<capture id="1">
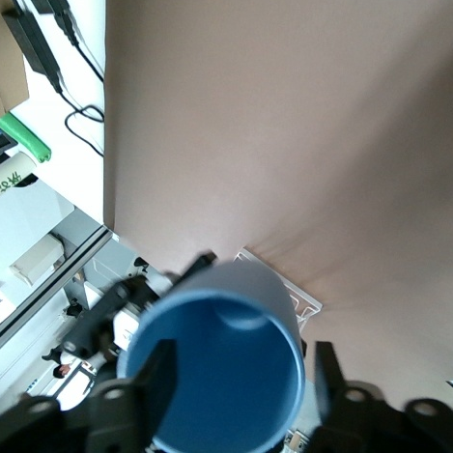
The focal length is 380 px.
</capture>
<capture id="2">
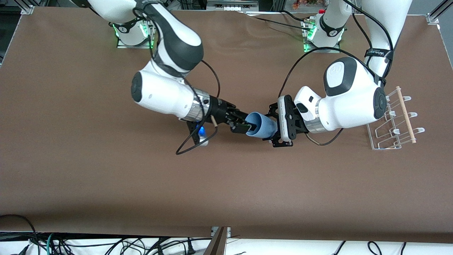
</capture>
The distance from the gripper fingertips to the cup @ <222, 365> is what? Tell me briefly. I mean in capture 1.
approx 5.2 cm
